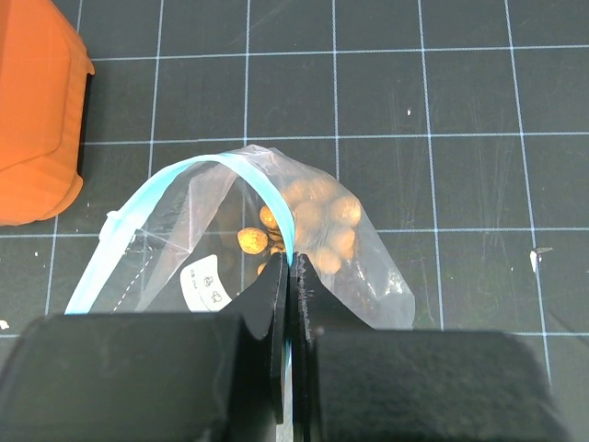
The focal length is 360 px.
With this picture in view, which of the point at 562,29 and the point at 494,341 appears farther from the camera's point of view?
the point at 562,29

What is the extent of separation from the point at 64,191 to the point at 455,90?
0.445m

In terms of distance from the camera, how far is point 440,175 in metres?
0.397

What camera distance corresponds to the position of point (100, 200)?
403 mm

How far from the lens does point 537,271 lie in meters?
0.376

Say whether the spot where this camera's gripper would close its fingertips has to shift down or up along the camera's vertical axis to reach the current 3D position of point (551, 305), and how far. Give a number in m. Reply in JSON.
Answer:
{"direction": "down", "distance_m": 0.070}

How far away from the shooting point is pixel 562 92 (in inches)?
16.15

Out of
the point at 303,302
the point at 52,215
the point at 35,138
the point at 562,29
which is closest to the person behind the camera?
the point at 303,302

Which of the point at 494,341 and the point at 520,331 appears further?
the point at 520,331

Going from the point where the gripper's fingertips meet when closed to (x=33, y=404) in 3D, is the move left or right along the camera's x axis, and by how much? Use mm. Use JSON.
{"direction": "left", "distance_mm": 18}

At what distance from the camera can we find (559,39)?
0.422 m

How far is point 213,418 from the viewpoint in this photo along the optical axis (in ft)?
0.096

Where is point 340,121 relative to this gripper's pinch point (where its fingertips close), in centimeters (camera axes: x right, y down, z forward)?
(5.4, -13.1, 26.2)

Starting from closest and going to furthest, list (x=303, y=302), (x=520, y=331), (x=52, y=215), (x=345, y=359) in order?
(x=345, y=359) → (x=303, y=302) → (x=520, y=331) → (x=52, y=215)

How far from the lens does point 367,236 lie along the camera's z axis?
15.20 inches

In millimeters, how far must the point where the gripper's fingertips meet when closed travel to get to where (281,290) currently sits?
47

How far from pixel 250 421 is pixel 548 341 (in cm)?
41.8

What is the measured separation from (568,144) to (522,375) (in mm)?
476

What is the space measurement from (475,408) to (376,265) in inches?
14.00

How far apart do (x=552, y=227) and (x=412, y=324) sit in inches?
7.29

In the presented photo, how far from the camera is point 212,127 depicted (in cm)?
41.4

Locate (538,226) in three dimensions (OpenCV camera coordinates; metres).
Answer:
(0.262, 0.006, 0.384)

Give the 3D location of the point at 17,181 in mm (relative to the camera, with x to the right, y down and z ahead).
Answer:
(-245, -34, 314)

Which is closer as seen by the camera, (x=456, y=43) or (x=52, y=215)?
(x=52, y=215)

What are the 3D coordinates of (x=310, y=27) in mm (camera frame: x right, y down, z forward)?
(18, -234, 433)

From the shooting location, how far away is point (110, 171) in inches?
16.08

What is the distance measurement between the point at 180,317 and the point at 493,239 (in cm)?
41.4
